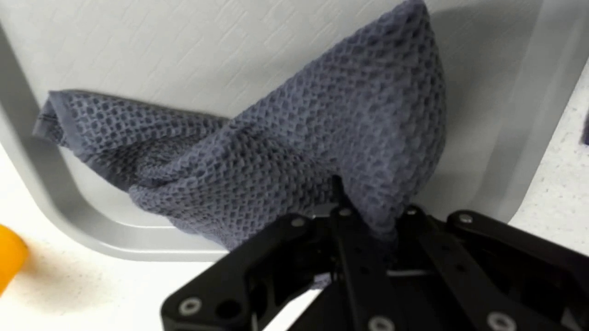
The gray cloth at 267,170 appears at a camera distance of 160 millimeters.
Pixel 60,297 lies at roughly 297 millimeters from the camera.
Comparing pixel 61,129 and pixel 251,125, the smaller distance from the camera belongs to pixel 251,125.
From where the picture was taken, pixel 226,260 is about 100 millimeters away.
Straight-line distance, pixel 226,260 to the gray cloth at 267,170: 66 millimeters.
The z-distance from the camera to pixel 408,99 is 116 millimeters.
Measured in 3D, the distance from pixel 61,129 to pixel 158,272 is 138 millimeters.
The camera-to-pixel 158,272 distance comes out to 275 millimeters.
